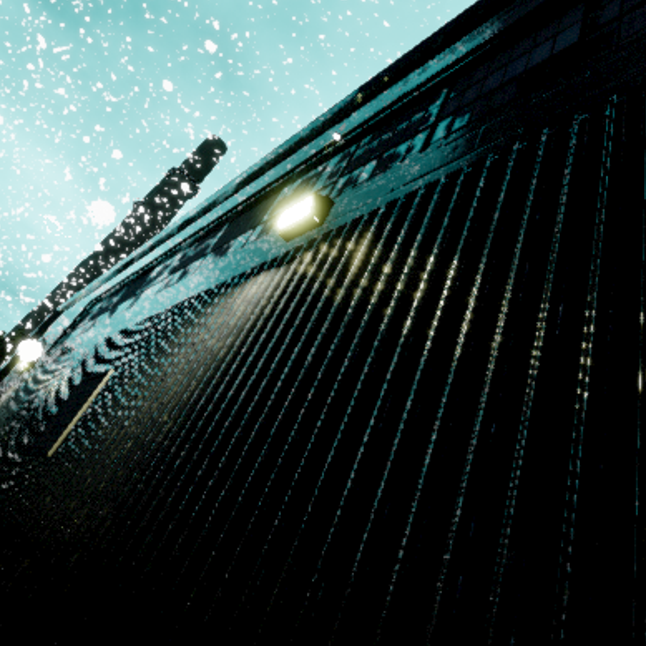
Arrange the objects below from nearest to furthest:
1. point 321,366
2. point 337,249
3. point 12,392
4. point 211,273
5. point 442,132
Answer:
point 321,366 < point 337,249 < point 442,132 < point 211,273 < point 12,392

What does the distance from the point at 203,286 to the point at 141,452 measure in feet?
7.22

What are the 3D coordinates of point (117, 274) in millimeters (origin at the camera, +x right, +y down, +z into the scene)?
(-4542, -1085, 11617)

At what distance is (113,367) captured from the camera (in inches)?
231

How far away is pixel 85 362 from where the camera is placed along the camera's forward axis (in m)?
7.25

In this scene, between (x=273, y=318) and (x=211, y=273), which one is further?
(x=211, y=273)

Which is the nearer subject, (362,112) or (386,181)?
(386,181)

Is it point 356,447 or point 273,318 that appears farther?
point 273,318

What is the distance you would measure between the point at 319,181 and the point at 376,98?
1142 millimetres

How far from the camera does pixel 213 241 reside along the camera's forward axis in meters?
7.43

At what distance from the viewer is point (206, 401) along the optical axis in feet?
11.3

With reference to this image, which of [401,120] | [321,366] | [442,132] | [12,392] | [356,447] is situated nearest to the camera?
[356,447]

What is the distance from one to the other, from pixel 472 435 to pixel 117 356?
5236 mm

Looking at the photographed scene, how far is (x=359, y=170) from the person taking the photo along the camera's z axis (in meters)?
4.85

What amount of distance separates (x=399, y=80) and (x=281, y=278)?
288 cm

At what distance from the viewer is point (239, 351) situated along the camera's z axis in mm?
3587

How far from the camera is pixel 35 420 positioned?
22.9 ft

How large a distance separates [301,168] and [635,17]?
3.83 metres

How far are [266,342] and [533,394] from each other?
197 centimetres

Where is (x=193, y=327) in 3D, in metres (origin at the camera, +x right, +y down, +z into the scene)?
(-1.15, 0.03, 4.72)

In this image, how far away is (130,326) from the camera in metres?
6.77

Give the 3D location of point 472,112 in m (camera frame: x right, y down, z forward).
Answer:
(1.12, -1.59, 3.84)

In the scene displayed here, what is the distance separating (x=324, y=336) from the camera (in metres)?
2.87
